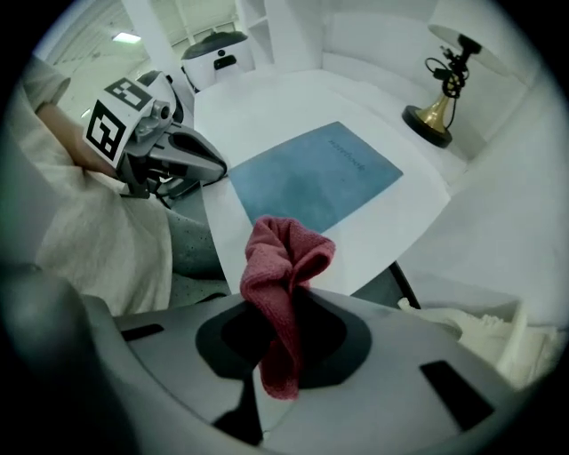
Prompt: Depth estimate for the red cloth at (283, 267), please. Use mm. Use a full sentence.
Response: The distance between the lens and the red cloth at (283, 267) is 89 millimeters.

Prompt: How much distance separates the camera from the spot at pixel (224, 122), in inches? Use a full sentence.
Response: The spot at pixel (224, 122) is at a depth of 9.8 inches.

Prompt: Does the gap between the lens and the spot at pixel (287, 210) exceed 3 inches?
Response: Yes.

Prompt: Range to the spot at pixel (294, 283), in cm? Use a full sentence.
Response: The distance between the lens and the spot at pixel (294, 283) is 9.8 centimeters.

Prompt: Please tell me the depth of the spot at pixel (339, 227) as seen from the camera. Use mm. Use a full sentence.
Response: From the lens, the spot at pixel (339, 227) is about 144 millimeters away.

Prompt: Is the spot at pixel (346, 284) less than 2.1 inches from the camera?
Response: No.

